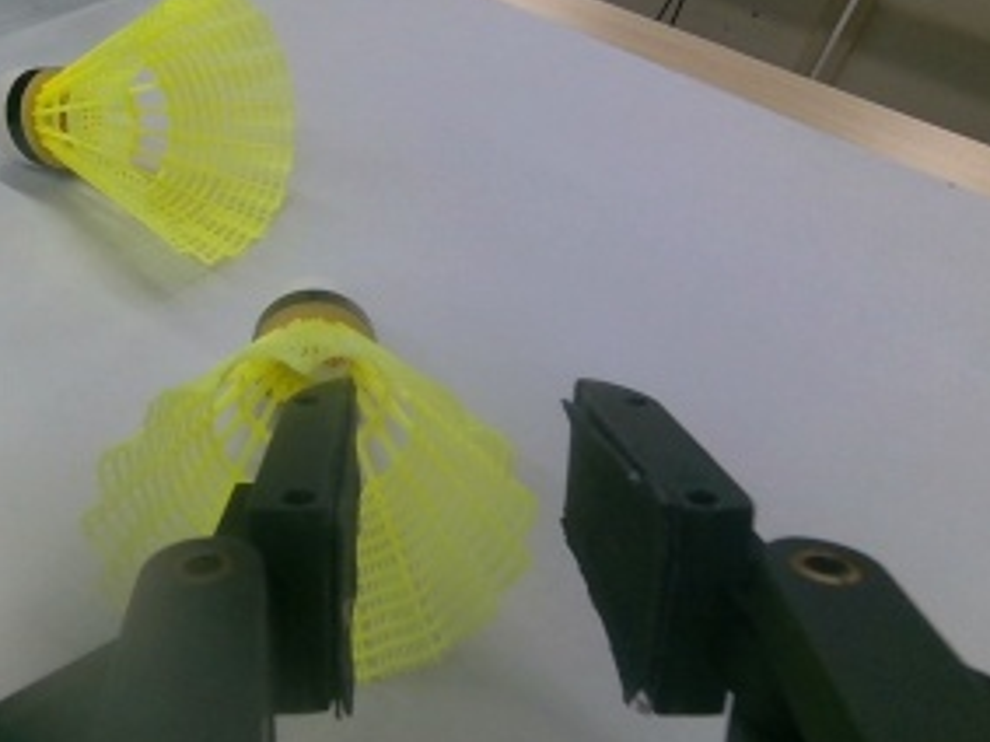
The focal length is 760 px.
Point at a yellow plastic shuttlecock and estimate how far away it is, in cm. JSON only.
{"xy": [194, 141], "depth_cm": 19.8}
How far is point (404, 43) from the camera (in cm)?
30.0
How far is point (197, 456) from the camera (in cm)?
14.6
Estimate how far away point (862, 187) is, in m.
0.264
